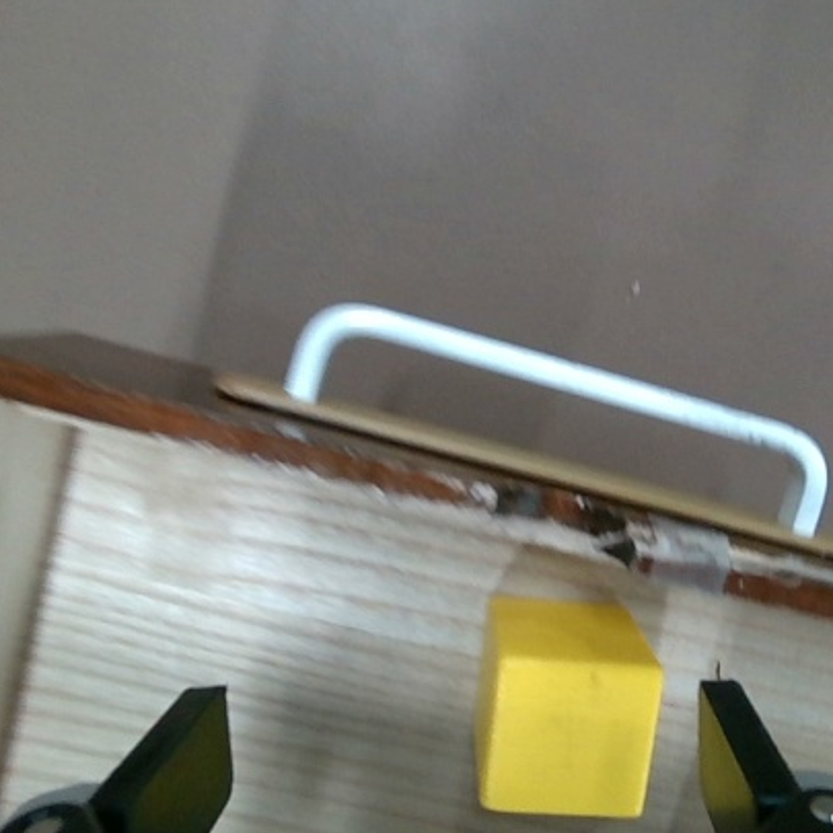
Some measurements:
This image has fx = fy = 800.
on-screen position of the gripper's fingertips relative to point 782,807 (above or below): above
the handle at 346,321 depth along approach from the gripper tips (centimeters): 6.8
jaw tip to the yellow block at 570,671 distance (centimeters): 6.1
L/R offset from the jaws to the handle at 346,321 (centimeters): left: 3.7
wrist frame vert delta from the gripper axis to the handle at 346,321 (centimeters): up: 7.7
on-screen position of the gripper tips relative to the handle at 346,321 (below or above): below
